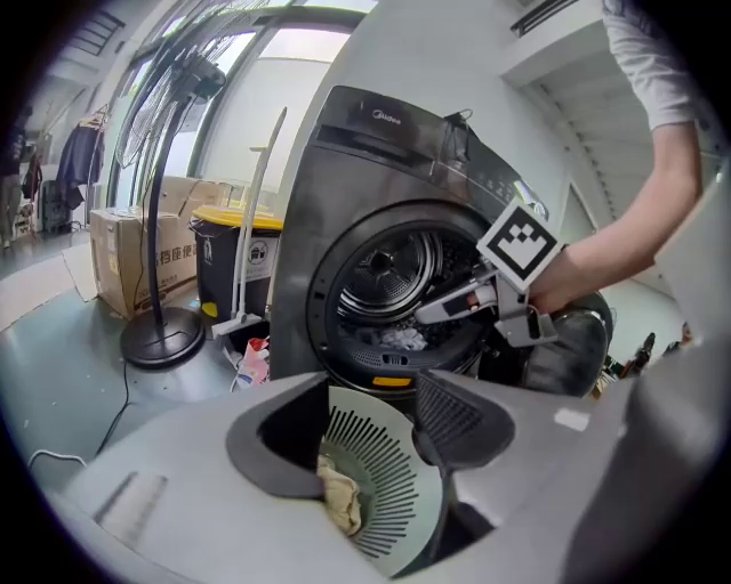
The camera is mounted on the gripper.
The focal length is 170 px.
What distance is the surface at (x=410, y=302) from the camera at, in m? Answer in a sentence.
The surface at (x=410, y=302) appears at a camera distance of 0.829 m.
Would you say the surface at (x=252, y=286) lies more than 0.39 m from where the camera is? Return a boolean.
true
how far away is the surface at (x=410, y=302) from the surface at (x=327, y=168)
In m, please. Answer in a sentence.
The distance of the surface at (x=327, y=168) from the surface at (x=410, y=302) is about 0.706 m.
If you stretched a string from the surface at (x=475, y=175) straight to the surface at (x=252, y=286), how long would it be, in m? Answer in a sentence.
The straight-line distance between the surface at (x=475, y=175) and the surface at (x=252, y=286) is 0.926 m.
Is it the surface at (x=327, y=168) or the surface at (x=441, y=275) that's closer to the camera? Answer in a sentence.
Checking the surface at (x=327, y=168) against the surface at (x=441, y=275), the one with less depth is the surface at (x=327, y=168).
